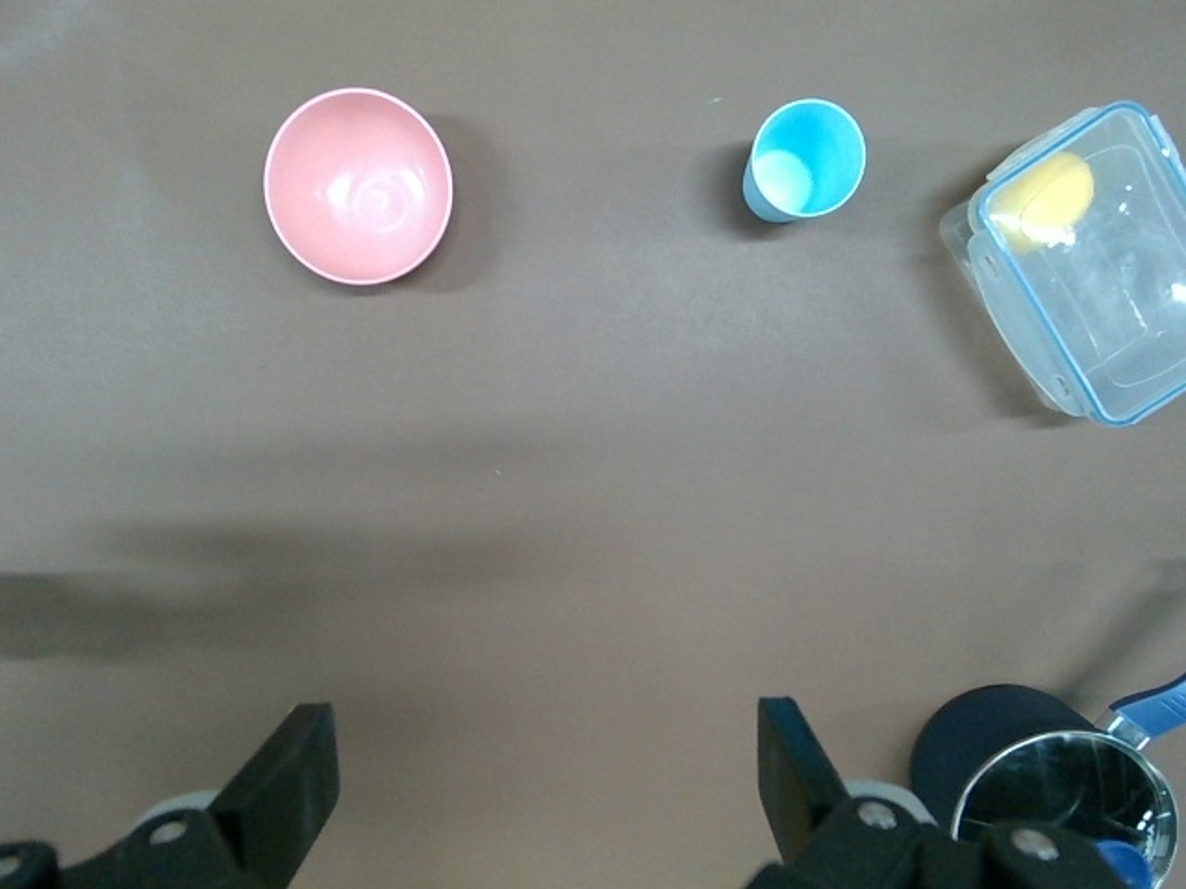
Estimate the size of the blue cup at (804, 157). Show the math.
Real size ~ 8.9 cm
Edges: (804, 99), (804, 217)
Apparent size = 217 - 99 = 118 px
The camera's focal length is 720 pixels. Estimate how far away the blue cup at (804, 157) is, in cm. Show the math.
Distance = focal length * real size / apparent size = 720 * 8.9 / 118 = 54.3 cm
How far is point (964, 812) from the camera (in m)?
0.54
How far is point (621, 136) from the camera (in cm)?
55.0
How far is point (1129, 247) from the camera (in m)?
0.51
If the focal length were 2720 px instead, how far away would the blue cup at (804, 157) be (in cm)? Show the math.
Distance = focal length * real size / apparent size = 2720 * 8.9 / 118 = 205.2 cm
